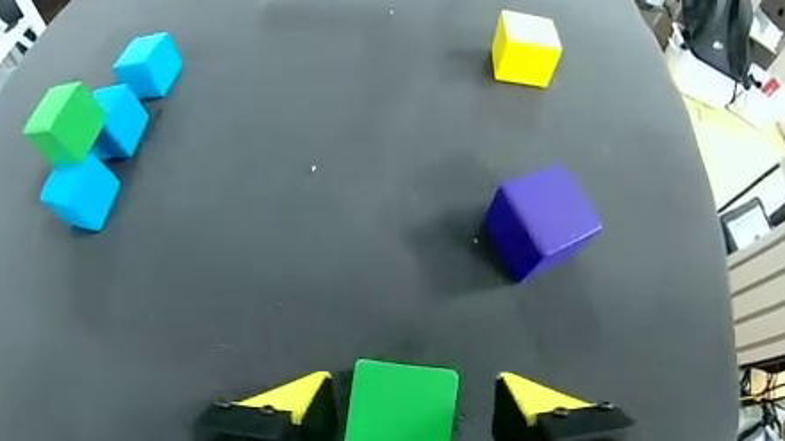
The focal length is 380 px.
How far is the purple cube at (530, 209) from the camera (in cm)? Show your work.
Real size ≈ 3.3 cm
Opposite edges: (512, 179), (560, 259)
Size in pixels = sqrt((560 - 512)^2 + (259 - 179)^2) = 93 px
Depth = focal length * real size / size in pixels = 380 * 3.3 / 93 = 13.5 cm
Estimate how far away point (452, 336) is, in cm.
13.6
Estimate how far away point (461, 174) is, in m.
0.166
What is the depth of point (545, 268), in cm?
14.0
